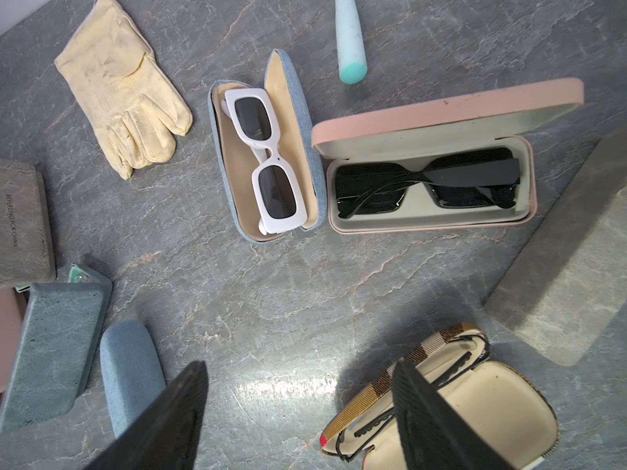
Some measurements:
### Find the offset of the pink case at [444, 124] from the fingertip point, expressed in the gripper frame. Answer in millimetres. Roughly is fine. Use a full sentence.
The fingertips need to go 94 millimeters to the right, 68 millimeters up and 117 millimeters forward.

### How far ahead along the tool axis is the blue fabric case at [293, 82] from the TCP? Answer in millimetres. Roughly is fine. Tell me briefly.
199 millimeters more.

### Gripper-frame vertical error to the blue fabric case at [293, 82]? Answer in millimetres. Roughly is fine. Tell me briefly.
It's 92 millimeters up.

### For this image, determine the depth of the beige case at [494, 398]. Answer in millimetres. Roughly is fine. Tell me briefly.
212 millimeters or so.

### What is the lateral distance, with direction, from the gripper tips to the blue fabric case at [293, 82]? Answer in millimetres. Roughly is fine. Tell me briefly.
4 millimeters to the left or so.

